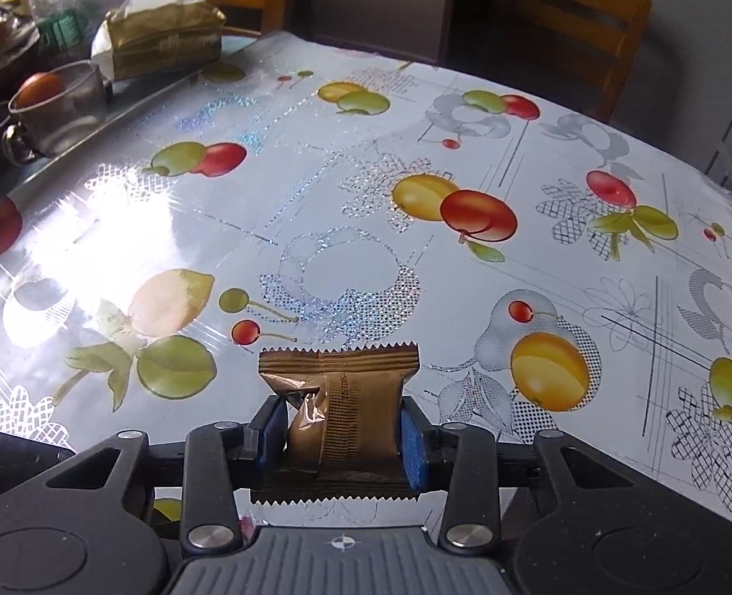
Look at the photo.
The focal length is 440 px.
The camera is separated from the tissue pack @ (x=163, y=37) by 429 millimeters.
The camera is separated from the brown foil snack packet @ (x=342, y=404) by 126 millimeters.
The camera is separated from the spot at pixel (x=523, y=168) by 372 millimeters.
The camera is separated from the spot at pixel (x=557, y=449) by 81 millimeters.
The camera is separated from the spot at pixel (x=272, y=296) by 271 millimeters.
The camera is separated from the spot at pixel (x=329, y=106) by 426 millimeters.
